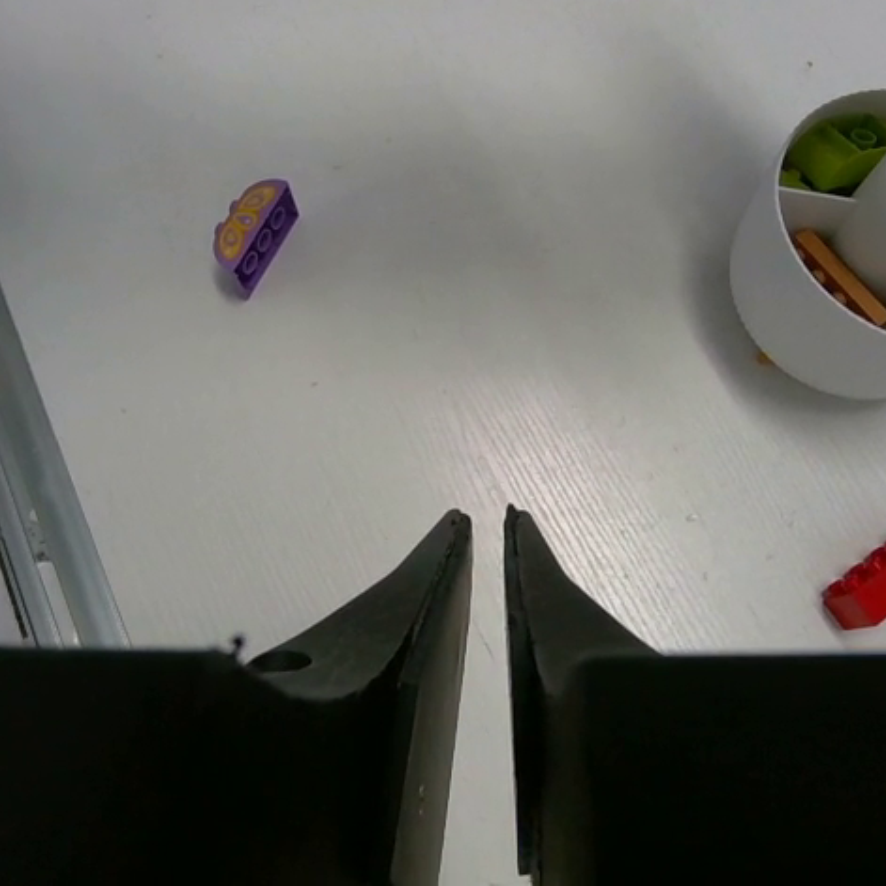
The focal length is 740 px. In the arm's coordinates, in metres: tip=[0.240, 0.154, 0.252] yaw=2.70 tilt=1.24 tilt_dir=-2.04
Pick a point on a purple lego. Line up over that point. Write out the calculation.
Purple lego: at (262, 217)
Where the gripper would land: (462, 639)
Offset right in the image ≈ -0.118 m
Offset up in the image ≈ 0.219 m
Image right, in the arm's axes = (cos(yaw), sin(yaw)) = (cos(2.70), sin(2.70)) = (-0.904, 0.427)
Image up, in the arm's axes = (-sin(yaw), cos(yaw)) = (-0.427, -0.904)
Move = offset right · image right + offset up · image up = -0.118 · (-0.904, 0.427) + 0.219 · (-0.427, -0.904) = (0.013, -0.248) m
Goal = tip + move = (0.240, 0.154) + (0.013, -0.248) = (0.253, -0.094) m
Distance to move = √(0.013² + (-0.248)²) = 0.248 m
Lined up to begin with (within 0.02 m)? 0.248 ≥ 0.02, so no
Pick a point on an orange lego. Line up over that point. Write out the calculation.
Orange lego: at (826, 266)
Where the gripper would land: (462, 639)
Offset right in the image ≈ 0.176 m
Offset up in the image ≈ 0.178 m
Image right, in the arm's axes = (cos(yaw), sin(yaw)) = (cos(2.70), sin(2.70)) = (-0.904, 0.427)
Image up, in the arm's axes = (-sin(yaw), cos(yaw)) = (-0.427, -0.904)
Move = offset right · image right + offset up · image up = 0.176 · (-0.904, 0.427) + 0.178 · (-0.427, -0.904) = (-0.235, -0.086) m
Goal = tip + move = (0.240, 0.154) + (-0.235, -0.086) = (0.005, 0.068) m
Distance to move = √((-0.235)² + (-0.086)²) = 0.250 m
Lined up to begin with (within 0.02 m)? 0.250 ≥ 0.02, so no
